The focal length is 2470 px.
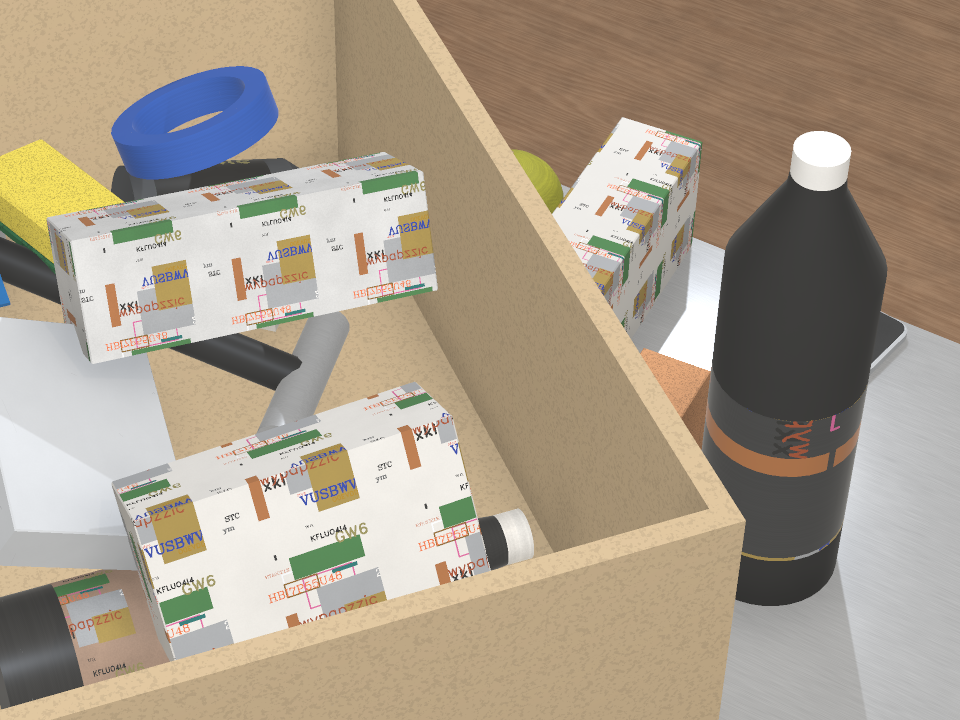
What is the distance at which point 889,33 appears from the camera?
11.287 feet

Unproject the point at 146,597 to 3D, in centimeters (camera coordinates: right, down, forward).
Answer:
(-17.8, 12.7, 131.6)

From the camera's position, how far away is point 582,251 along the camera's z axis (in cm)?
154.9

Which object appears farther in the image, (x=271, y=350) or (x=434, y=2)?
(x=434, y=2)

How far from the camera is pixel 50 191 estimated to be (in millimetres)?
1513

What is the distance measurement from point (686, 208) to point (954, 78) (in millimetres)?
1815

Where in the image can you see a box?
(242, 255)

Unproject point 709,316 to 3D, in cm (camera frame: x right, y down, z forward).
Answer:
(15.3, -2.9, 164.4)

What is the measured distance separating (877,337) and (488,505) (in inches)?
11.68

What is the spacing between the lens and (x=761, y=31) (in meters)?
3.438

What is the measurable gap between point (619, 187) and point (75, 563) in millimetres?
470

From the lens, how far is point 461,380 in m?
1.585

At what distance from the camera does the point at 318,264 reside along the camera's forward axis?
4.529 feet

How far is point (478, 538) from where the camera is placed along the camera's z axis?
1.300m

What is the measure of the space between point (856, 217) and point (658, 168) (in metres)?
0.324

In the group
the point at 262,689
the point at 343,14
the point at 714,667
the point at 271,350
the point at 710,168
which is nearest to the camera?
the point at 262,689

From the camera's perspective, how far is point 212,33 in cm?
163.5

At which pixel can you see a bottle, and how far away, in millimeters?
(794,371), 1329 millimeters

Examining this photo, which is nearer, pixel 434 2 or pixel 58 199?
pixel 58 199
